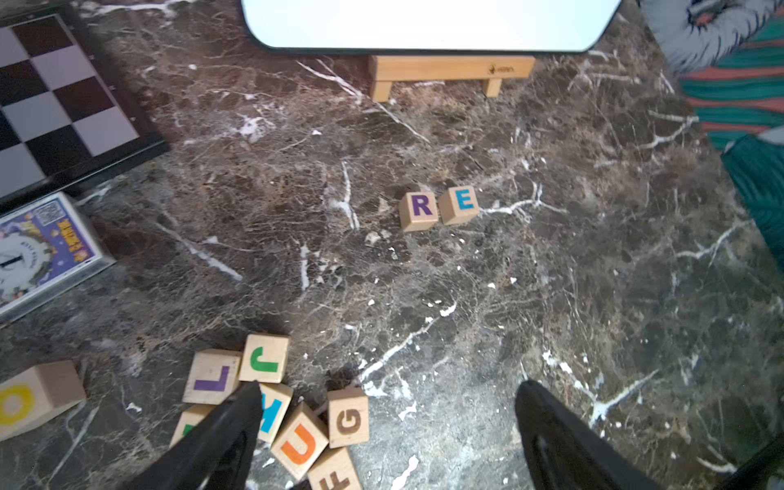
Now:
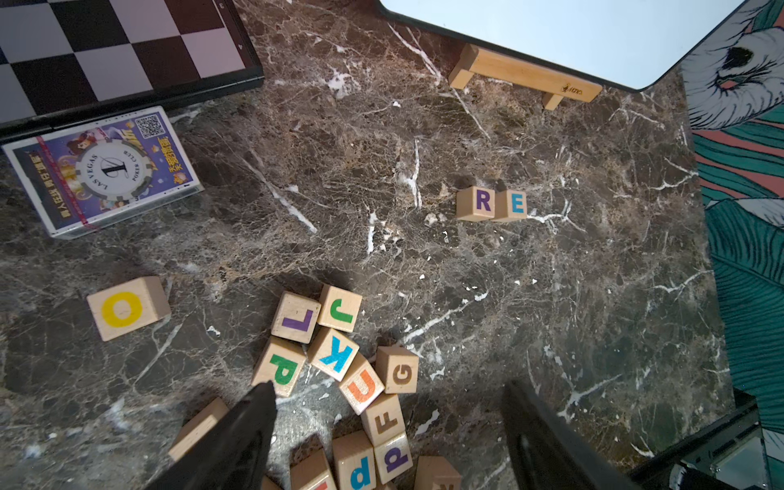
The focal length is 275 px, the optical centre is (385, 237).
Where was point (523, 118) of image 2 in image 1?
[463, 112]
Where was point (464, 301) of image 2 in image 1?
[428, 320]
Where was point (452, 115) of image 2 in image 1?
[381, 128]
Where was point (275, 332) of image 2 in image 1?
[186, 399]
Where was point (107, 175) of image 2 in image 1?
[4, 269]
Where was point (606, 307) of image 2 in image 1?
[617, 292]
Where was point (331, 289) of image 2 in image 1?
[249, 338]
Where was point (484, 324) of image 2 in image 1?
[458, 342]
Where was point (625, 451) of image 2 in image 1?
[691, 470]
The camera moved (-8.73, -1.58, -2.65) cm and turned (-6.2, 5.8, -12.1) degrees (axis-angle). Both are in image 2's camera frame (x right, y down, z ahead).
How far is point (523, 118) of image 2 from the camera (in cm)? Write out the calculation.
Same point in image 1: (463, 112)
Lens distortion: small, but non-square pixels can throw off triangulation
Estimated depth: about 36.9 cm
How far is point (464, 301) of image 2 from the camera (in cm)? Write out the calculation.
Same point in image 1: (428, 320)
Lens distortion: small
With the camera's turn undone = (428, 320) rotated by (6.2, -5.8, 12.1) degrees = (385, 292)
Disparity in x = 385 - 464 = -79 px
Pixels from centre = 385 - 385 = 0 px
Depth = (focal length * move right - pixels from centre * move ahead) / disparity = (275 * (-8.73) - 0 * (-2.65)) / (-79) = (-2400.75 - 0) / (-79) = -2400.75 / (-79) = 30.4 cm
